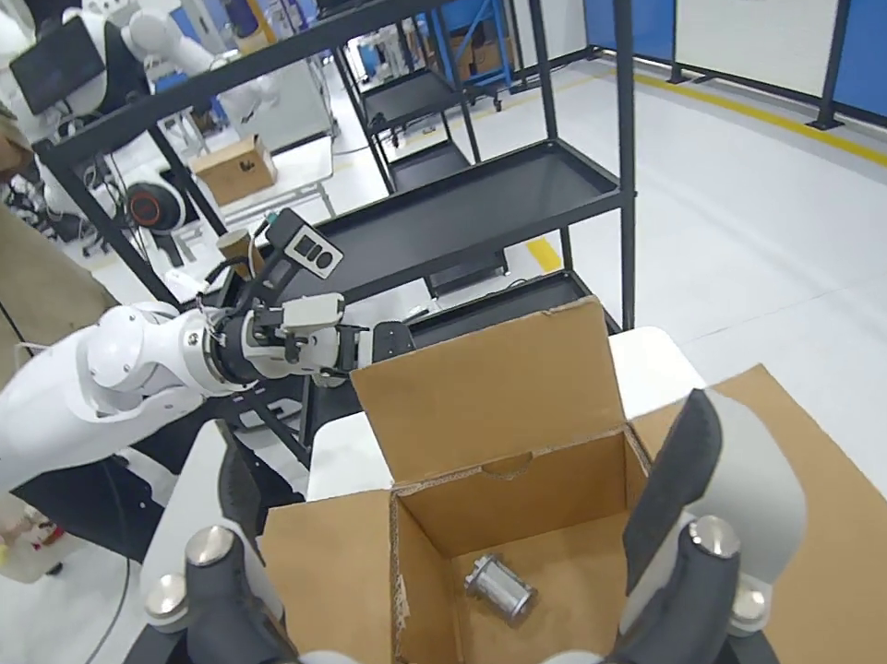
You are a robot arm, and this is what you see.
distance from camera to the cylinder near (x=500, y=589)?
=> Approx. 44 centimetres
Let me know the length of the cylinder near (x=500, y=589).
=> Approx. 7 centimetres
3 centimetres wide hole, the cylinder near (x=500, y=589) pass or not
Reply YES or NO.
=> NO
